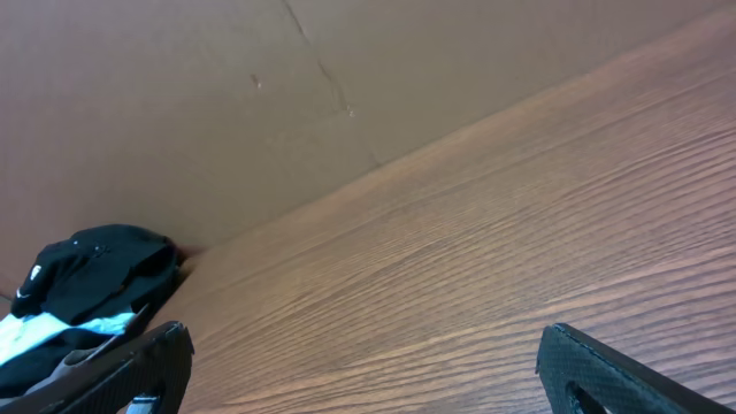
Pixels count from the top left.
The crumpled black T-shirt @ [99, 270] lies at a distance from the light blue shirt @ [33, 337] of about 11.7 cm.
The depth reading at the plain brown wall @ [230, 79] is 56.9 cm.
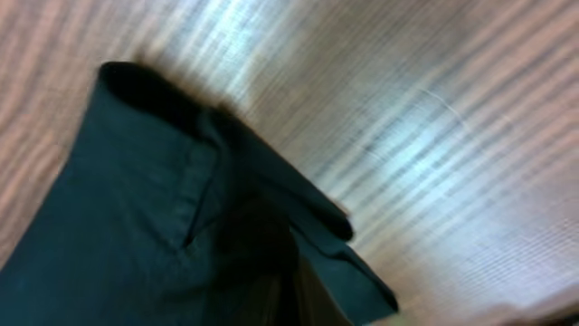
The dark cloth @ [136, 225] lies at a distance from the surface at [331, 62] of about 14.6 cm.
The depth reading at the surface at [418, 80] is 12.9 cm.
